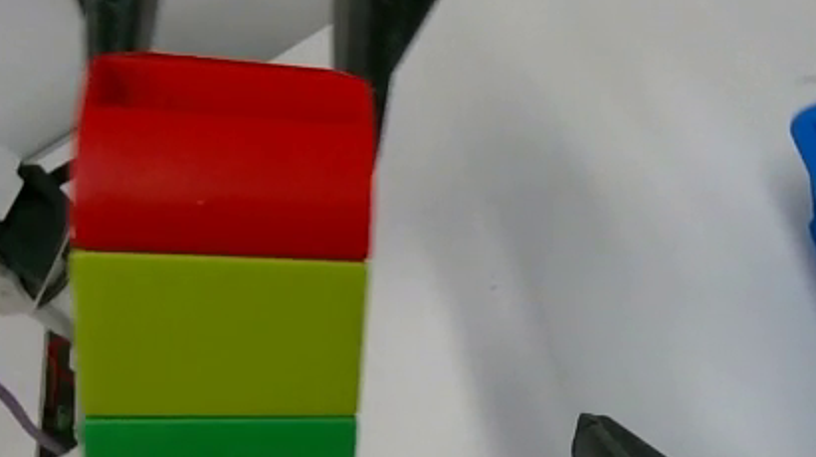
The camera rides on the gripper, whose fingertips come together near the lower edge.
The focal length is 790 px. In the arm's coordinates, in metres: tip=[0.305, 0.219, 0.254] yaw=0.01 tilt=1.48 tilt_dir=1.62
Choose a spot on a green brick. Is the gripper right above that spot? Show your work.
Green brick: at (184, 336)
Where the gripper would land: (419, 441)
Gap right in the picture: about 0.002 m
Gap up in the picture: about -0.020 m, after correcting for the viewing angle (in raw pixels, the point is above the landing spot)
Picture right, in the arm's axes = (cos(yaw), sin(yaw)) = (cos(0.01), sin(0.01)) = (1.000, 0.010)
Picture up, in the arm's axes = (-sin(yaw), cos(yaw)) = (-0.010, 1.000)
Move = gap right * picture right + gap up * picture up = 0.002 * (1.000, 0.010) + (-0.020) * (-0.010, 1.000) = (0.002, -0.020) m
Target = tip + move = (0.305, 0.219) + (0.002, -0.020) = (0.307, 0.199) m
Distance to move = sqrt(0.002^2 + (-0.020)^2) = 0.02010 m
Lined up (within 0.02 m)? 0.02010 >= 0.02, so no
